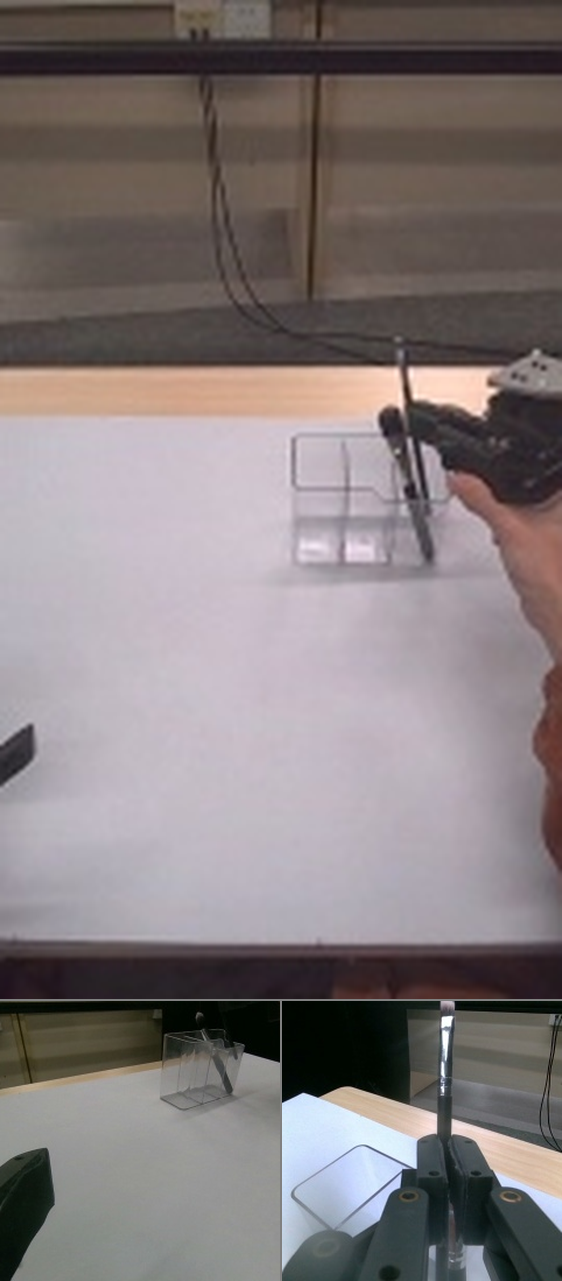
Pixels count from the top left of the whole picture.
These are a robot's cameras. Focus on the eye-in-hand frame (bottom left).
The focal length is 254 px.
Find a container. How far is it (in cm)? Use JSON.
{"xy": [189, 1071], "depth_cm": 35.4}
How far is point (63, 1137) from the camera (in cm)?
30.9
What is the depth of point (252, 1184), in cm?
25.2
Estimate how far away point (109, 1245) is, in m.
0.189
